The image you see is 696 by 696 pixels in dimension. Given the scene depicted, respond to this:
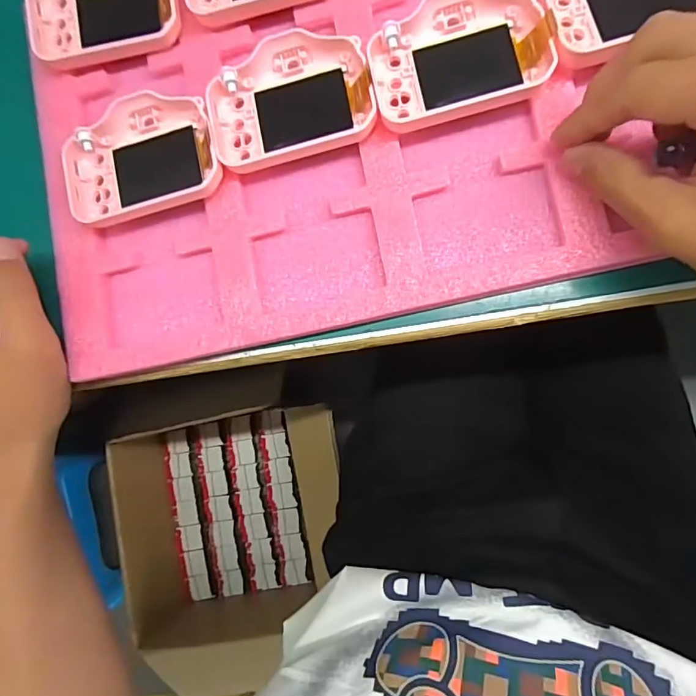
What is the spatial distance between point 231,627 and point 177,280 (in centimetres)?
90.5

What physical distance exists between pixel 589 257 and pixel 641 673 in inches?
10.90

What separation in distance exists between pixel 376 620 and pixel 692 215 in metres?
0.328

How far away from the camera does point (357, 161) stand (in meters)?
0.248

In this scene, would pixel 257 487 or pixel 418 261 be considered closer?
pixel 418 261

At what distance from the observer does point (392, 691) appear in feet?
1.018

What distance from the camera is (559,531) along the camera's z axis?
34.7 centimetres

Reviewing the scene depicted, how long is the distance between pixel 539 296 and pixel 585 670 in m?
0.247

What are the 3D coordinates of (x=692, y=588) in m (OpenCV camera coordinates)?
(0.266, 0.185, 0.368)

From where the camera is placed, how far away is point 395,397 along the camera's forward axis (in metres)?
0.481

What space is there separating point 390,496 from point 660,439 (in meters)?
0.249

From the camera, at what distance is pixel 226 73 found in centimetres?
24.2

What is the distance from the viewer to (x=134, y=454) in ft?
2.927

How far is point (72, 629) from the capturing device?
0.935ft

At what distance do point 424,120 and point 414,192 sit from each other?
0.116ft

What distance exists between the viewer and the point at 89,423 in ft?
3.254

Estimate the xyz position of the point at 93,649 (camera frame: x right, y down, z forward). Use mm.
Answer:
(-157, 186, 295)

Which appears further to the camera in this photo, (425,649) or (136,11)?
(425,649)

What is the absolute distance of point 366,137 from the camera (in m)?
0.243

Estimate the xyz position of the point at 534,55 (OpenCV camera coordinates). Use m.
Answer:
(0.088, -0.138, 0.226)

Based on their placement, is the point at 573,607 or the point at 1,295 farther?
the point at 573,607

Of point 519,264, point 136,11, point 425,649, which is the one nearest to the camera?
point 519,264

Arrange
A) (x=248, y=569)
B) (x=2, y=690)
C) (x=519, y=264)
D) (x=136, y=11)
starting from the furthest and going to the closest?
(x=248, y=569) > (x=136, y=11) > (x=2, y=690) > (x=519, y=264)
